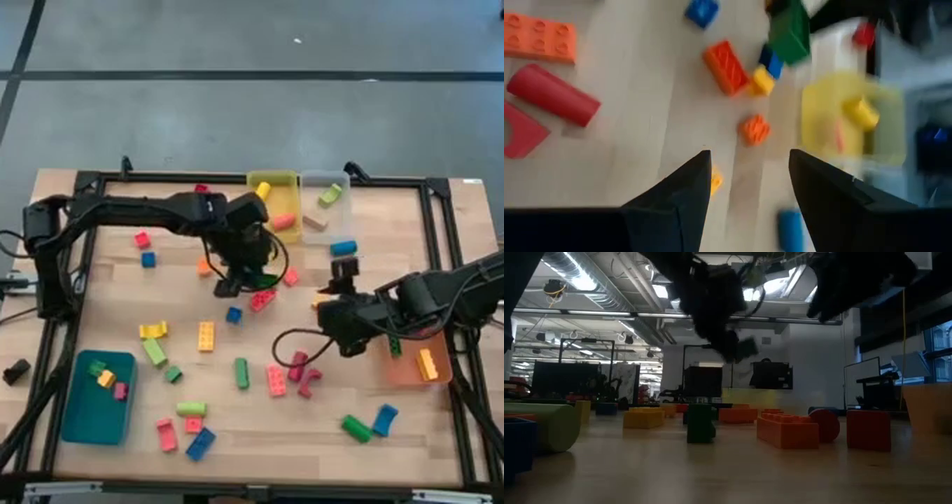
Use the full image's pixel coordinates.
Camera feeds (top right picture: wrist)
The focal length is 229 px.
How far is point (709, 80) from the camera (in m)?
0.288
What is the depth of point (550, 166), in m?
0.201
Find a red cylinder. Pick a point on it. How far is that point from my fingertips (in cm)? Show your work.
Where the fingertips would meet: pixel (749, 165), depth ≈ 10.9 cm
Red cylinder: pixel (553, 95), depth ≈ 18.5 cm
Ahead = object depth - fingertip depth = 18.5 - 10.9 = 7.6 cm
Right of the fingertips ≈ -15.3 cm
Down from the fingertips ≈ -4.4 cm
Total distance = √(ahead² + right² + down²) = √(7.6² + (-15.3)² + (-4.4)²) = 17.6 cm
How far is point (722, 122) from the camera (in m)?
0.291
